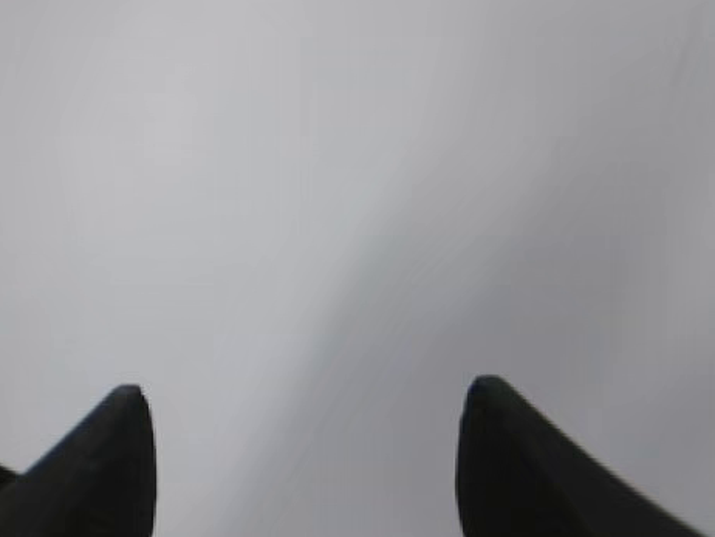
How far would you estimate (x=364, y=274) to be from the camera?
243 mm

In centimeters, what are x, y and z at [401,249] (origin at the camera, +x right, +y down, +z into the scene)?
(1.4, -0.6, 24.2)

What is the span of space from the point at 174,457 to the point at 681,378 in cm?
16.8

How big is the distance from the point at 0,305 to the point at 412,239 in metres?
0.134

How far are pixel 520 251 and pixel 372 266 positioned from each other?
1.85 inches

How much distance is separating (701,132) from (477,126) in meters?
0.068

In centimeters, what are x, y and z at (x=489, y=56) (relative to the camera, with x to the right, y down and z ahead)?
(4.0, -6.4, 23.4)

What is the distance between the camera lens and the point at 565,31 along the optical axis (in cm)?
23.4

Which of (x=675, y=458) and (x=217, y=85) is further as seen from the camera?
(x=675, y=458)

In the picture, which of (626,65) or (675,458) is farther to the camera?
(675,458)

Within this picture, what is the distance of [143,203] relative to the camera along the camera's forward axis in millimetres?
236

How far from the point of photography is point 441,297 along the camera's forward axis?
245 millimetres

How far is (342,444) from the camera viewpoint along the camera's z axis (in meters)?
0.252

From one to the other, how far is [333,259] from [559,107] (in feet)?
0.273

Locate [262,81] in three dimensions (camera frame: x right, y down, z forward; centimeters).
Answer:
(-2.9, -5.7, 23.2)

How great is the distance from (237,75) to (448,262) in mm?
87

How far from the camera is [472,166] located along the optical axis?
0.783 feet

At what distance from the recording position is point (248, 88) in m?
0.232

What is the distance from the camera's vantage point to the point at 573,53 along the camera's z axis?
23.5 centimetres

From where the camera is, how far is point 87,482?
8.8 cm
